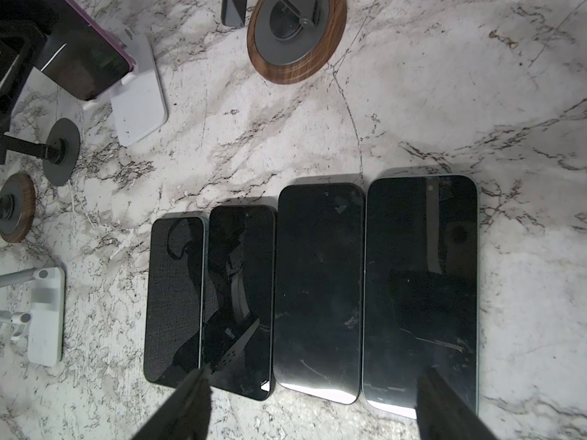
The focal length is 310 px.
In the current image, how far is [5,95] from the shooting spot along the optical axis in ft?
0.805

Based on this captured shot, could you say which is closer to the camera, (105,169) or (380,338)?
(380,338)

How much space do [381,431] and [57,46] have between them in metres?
0.397

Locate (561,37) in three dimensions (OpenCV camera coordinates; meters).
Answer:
(0.160, -0.102, 0.171)

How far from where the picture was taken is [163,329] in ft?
0.999

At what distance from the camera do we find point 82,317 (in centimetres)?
37.7

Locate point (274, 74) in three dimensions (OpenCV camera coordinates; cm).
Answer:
(-1.6, -11.8, 26.4)

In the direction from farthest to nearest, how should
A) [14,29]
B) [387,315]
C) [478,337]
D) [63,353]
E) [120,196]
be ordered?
[63,353]
[120,196]
[14,29]
[387,315]
[478,337]

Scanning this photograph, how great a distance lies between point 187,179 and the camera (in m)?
0.313

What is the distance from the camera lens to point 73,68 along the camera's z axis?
11.96 inches

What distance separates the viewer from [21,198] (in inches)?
17.67

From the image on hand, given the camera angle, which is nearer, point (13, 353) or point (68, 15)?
point (68, 15)

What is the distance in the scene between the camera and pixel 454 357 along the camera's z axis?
0.601 ft

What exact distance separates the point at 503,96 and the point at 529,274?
10.4 cm

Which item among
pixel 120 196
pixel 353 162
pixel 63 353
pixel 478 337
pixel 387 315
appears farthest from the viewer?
pixel 63 353

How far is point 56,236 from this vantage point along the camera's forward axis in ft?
1.370

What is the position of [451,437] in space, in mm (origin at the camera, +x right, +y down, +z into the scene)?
(37, 48, 71)

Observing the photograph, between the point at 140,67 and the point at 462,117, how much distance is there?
0.333 m

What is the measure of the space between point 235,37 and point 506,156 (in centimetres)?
25.4

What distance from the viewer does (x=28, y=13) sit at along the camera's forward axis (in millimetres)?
259

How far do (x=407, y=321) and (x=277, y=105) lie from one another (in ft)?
0.631

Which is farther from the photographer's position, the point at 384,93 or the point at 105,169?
the point at 105,169

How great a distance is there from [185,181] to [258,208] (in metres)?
0.099
